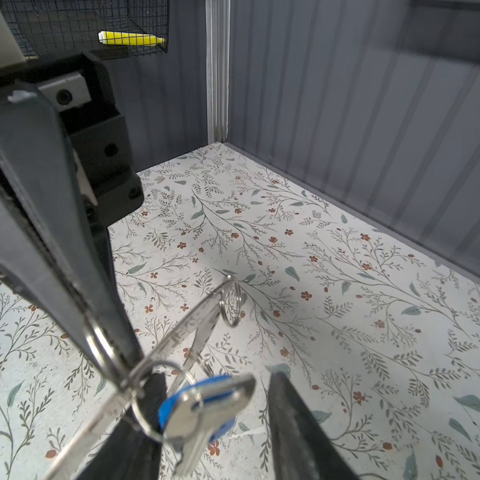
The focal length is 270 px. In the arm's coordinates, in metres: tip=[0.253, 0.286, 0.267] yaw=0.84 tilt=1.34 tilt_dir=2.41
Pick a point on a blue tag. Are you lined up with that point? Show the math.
Blue tag: pixel (166, 409)
Going straight down, the gripper lands: below the picture
Error right in the picture ≈ -0.012 m
Error up in the picture ≈ -0.015 m (measured in the arm's xy plane; from this camera angle, the point appears above the landing spot)
Picture right, in the arm's axes = (cos(yaw), sin(yaw)) = (cos(0.84), sin(0.84)) = (0.667, 0.745)
Picture up, in the arm's axes = (-sin(yaw), cos(yaw)) = (-0.745, 0.667)
Move = error right · picture right + error up · picture up = -0.012 · (0.667, 0.745) + (-0.015) · (-0.745, 0.667) = (0.003, -0.019) m
New position = tip + move = (0.253, 0.286) + (0.003, -0.019) = (0.256, 0.267) m
Length of the move = √(0.003² + (-0.019)²) = 0.019 m
Lined up (within 0.02 m)? 0.019 < 0.02, so yes
